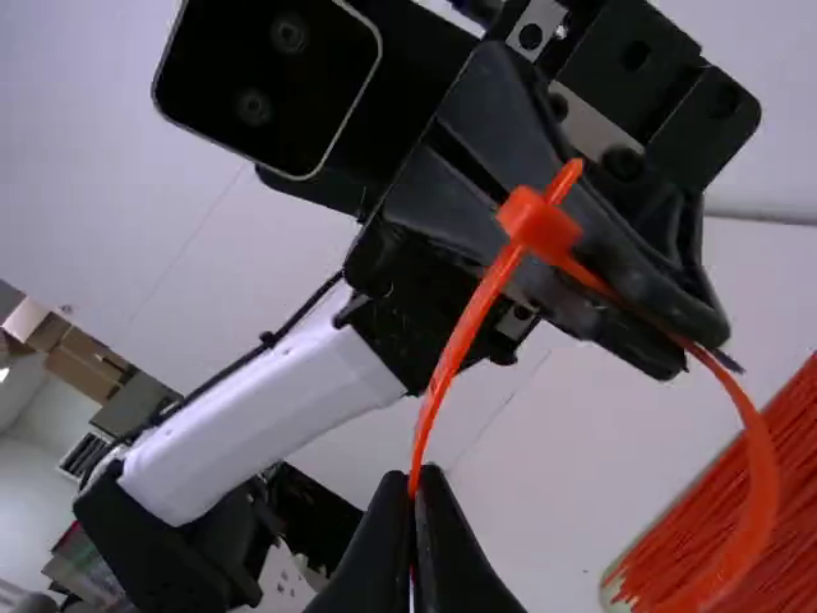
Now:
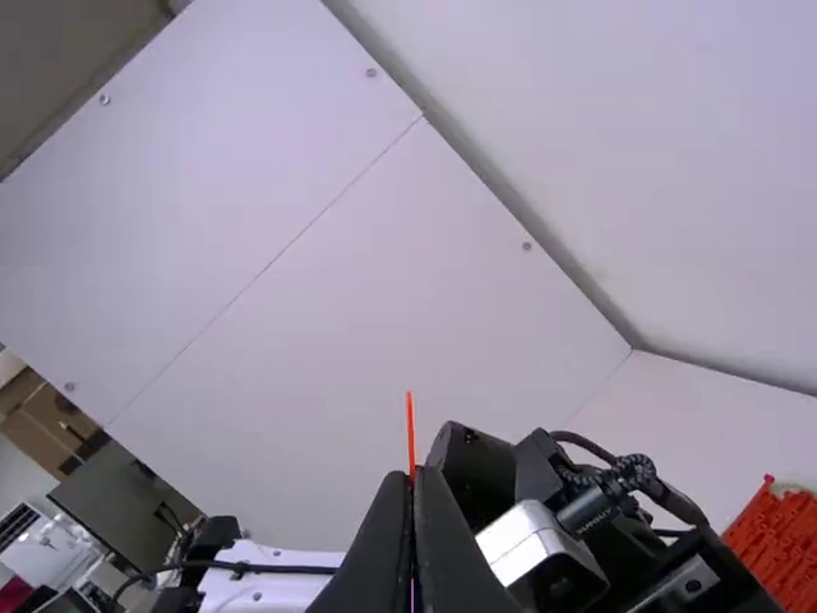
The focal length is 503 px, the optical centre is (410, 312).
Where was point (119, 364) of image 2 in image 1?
[111, 280]
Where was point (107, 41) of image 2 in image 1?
out of view
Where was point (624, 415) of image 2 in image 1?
hidden
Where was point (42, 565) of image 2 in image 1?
hidden
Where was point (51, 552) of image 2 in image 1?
hidden
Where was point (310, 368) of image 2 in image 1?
[312, 264]
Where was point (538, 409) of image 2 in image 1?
hidden
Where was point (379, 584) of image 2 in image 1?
on the gripper
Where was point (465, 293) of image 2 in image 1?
hidden
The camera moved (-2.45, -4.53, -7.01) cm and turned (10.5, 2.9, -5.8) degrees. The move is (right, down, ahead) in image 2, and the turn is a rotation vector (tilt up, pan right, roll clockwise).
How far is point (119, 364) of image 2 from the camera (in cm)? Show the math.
Match in image 1: (111, 280)
Lens distortion: small
Without the rotation = (111, 280) rotated by (-10.5, -2.9, 5.8) degrees = (76, 340)
Disparity in x = 76 - 119 = -43 px
Pixels from centre = 76 - 410 = -334 px
Depth = (focal length * move right - pixels from centre * move ahead) / disparity = (503 * (-2.45) - (-334) * (-7.01)) / (-43) = (-1232.35 - 2341.34) / (-43) = -3573.69 / (-43) = 83.1 cm
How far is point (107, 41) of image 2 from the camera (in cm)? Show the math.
Match in image 1: out of view, so can't triangulate
Depth by eye: about 182.1 cm
